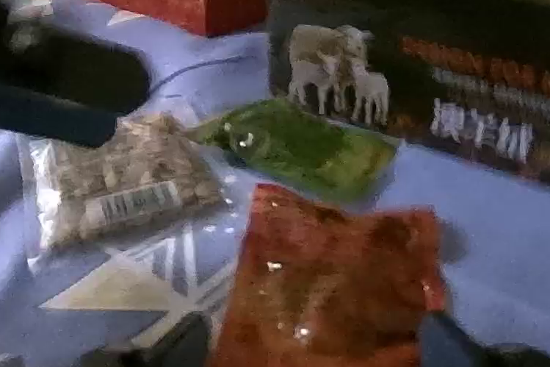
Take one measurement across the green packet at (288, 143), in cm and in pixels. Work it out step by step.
Actual size ≈ 8.6 cm
Edges: (216, 117), (384, 179)
Apparent size = sqrt((384 - 216)^2 + (179 - 117)^2) = 179 px
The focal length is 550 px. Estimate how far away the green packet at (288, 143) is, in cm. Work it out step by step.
Depth = focal length * actual size / apparent size = 550 * 8.6 / 179 = 26.4 cm
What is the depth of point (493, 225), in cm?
20.8
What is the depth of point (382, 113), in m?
0.269
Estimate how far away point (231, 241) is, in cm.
19.6
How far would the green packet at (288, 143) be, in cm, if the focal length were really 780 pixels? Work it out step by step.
Depth = focal length * actual size / apparent size = 780 * 8.6 / 179 = 37.5 cm
